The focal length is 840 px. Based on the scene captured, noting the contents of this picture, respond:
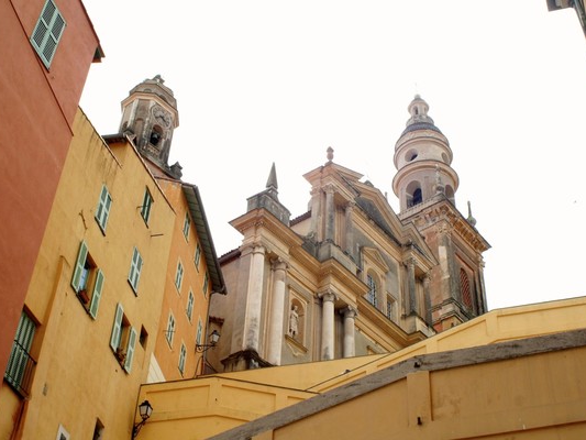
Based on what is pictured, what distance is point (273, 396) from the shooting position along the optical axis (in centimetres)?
1939

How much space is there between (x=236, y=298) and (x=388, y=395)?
61.4ft

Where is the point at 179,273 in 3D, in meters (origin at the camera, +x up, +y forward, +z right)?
(-1.51, 23.71, -3.21)

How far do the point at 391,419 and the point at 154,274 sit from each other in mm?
12159

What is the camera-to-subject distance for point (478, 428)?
9.49m

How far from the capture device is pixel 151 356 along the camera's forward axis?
815 inches

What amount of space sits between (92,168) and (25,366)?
16.5 feet

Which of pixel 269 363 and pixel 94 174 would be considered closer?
pixel 94 174

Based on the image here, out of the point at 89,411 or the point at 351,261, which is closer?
the point at 89,411

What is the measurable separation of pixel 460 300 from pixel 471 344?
26047mm

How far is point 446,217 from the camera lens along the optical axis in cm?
4776

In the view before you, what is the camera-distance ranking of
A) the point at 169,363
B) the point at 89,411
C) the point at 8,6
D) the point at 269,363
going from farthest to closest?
the point at 269,363 → the point at 169,363 → the point at 89,411 → the point at 8,6

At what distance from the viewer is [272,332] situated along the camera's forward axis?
92.9 feet

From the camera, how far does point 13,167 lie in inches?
515

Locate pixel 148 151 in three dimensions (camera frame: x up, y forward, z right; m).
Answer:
(2.51, 30.52, -5.25)

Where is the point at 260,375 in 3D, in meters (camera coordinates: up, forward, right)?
(-4.29, 23.05, -0.91)

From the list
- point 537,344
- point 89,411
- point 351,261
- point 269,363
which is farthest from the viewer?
point 351,261

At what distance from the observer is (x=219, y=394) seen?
63.4ft

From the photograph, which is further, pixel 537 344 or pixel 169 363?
pixel 169 363

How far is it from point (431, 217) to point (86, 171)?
33.3 m

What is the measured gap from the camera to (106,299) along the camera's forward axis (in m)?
17.8

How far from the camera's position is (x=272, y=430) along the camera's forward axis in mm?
11017

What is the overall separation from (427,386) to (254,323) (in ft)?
58.5
